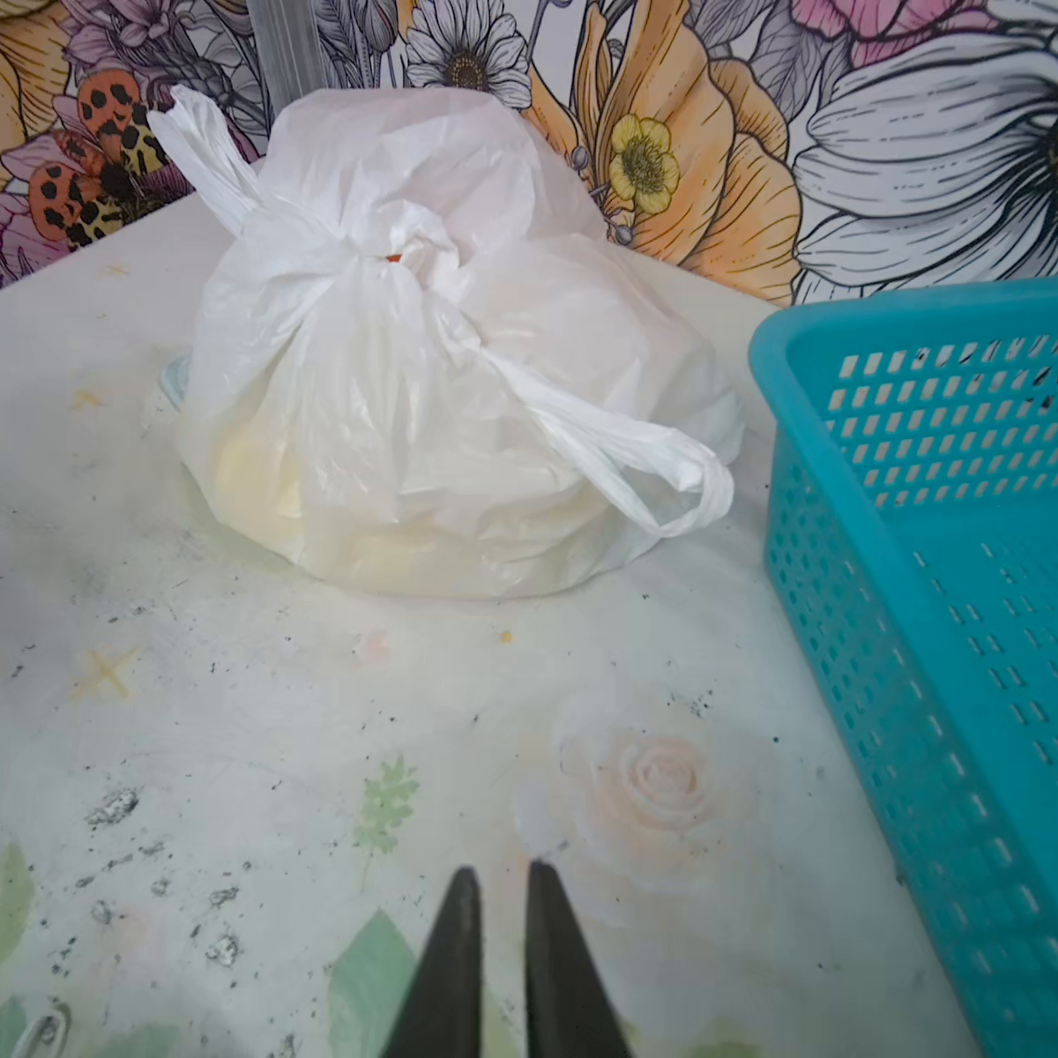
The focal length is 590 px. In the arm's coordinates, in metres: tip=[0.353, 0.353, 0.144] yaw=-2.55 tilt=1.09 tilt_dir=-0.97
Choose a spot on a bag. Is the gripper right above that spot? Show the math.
Bag: at (462, 420)
Spot straight below the gripper: (502, 962)
Error right in the picture ≈ -0.013 m
Error up in the picture ≈ 0.153 m
Picture right, in the arm's axes = (cos(yaw), sin(yaw)) = (cos(-2.55), sin(-2.55)) = (-0.830, -0.558)
Picture up, in the arm's axes = (-sin(yaw), cos(yaw)) = (0.558, -0.830)
Move = error right × picture right + error up × picture up = -0.013 × (-0.830, -0.558) + 0.153 × (0.558, -0.830) = (0.096, -0.120) m
New position = tip + move = (0.353, 0.353) + (0.096, -0.120) = (0.449, 0.233) m
Length of the move = √(0.096² + (-0.120)²) = 0.154 m
Lined up (within 0.02 m)? 0.154 ≥ 0.02, so no
